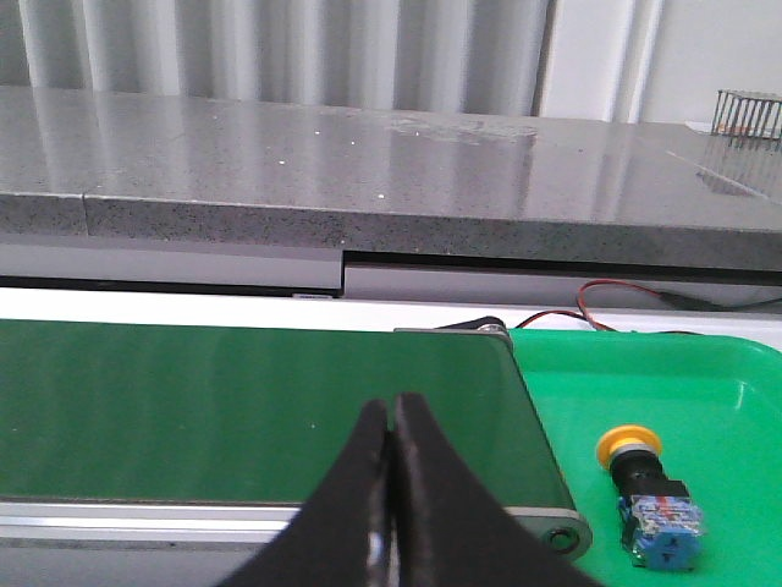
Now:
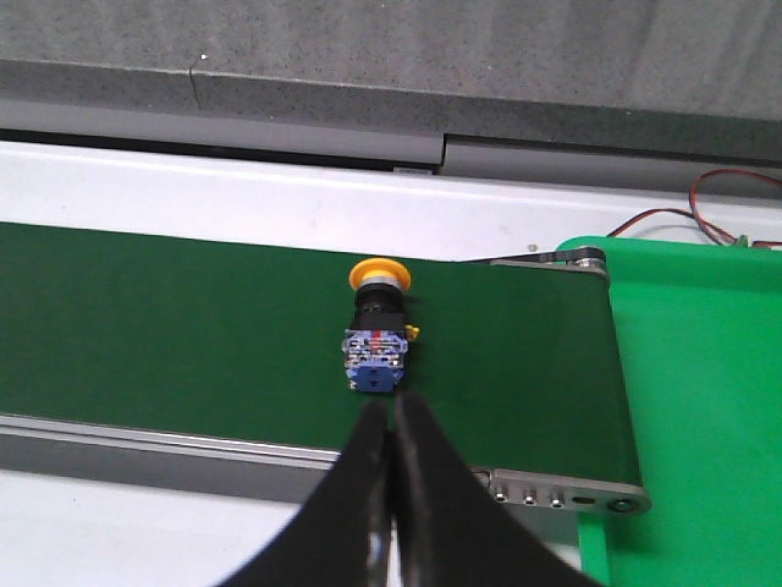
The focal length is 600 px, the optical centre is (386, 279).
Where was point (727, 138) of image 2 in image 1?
[598, 245]
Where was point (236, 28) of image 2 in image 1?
[136, 171]
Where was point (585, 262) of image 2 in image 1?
[487, 327]
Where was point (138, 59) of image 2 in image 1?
[29, 187]
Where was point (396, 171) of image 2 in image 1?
[296, 297]
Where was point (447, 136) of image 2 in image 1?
[345, 254]
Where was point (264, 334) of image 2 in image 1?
[136, 401]
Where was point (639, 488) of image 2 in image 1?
[578, 512]
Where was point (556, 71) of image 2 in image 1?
[440, 198]
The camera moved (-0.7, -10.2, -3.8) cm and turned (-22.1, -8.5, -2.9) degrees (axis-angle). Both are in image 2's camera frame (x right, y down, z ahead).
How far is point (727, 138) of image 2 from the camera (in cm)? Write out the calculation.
Same point in image 1: (598, 245)
Lens distortion: small
Corrected for the turn = (598, 245) rotated by (22.1, 8.5, 2.9) degrees = (743, -2)
Disparity in y = -2 - 138 = -140 px
Pixels from centre = -2 - 279 = -281 px
Depth = (focal length * move down - pixels from centre * move ahead) / disparity = (600 * (-10.2) - (-281) * (-3.8)) / (-140) = (-6120 - 1067.8) / (-140) = -7187.8 / (-140) = 51.3 cm
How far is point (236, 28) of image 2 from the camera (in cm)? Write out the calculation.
Same point in image 1: (136, 171)
Lens distortion: small
Corrected for the turn = (136, 171) rotated by (22.1, 8.5, 2.9) degrees = (217, -99)
Disparity in y = -99 - 28 = -127 px
Pixels from centre = -99 - 279 = -378 px
Depth = (focal length * move down - pixels from centre * move ahead) / disparity = (600 * (-10.2) - (-378) * (-3.8)) / (-127) = (-6120 - 1436.4) / (-127) = -7556.4 / (-127) = 59.5 cm
